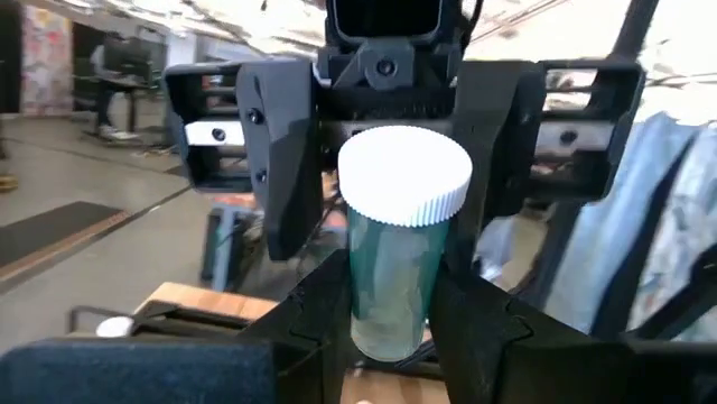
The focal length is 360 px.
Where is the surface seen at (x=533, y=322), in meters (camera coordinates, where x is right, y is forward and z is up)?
(0.031, 0.065, -0.021)

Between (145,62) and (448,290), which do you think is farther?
(145,62)

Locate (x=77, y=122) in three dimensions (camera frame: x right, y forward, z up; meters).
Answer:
(-4.168, 5.283, 1.209)

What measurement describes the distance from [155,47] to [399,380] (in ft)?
18.785

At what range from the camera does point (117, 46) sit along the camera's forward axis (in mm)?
4901

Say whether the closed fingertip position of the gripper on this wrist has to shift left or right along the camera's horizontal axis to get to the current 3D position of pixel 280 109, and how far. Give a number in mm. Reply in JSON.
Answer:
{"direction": "left", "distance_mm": 39}

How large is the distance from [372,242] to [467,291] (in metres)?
0.023

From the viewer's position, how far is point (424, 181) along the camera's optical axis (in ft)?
0.237

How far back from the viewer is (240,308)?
0.812 metres

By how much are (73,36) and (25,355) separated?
21.714ft

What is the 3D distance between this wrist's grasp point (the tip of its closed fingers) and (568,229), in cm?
64.3

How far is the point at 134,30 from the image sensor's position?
486.6 centimetres

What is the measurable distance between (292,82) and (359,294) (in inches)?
3.27

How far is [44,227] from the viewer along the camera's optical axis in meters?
2.636

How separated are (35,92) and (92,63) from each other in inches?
31.03

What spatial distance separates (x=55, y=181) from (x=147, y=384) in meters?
4.530

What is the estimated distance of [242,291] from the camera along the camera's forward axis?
2.179 meters

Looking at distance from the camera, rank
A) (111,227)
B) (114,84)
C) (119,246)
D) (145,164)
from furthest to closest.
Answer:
(114,84) > (145,164) > (111,227) > (119,246)

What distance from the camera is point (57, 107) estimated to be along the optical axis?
494.4 cm

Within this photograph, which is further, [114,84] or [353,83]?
[114,84]

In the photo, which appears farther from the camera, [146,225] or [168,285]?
[146,225]

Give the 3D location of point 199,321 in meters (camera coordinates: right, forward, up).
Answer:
(-0.322, 0.722, -0.232)

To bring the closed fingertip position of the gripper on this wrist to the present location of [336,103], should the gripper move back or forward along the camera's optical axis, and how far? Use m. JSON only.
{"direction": "forward", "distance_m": 0.043}

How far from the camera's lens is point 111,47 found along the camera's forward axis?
16.050 feet

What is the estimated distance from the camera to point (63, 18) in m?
4.807

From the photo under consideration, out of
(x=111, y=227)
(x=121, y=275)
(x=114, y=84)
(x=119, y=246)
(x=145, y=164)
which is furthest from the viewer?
(x=114, y=84)

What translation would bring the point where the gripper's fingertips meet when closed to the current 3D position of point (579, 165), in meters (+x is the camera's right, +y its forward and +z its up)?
(0.082, 0.042, 0.036)
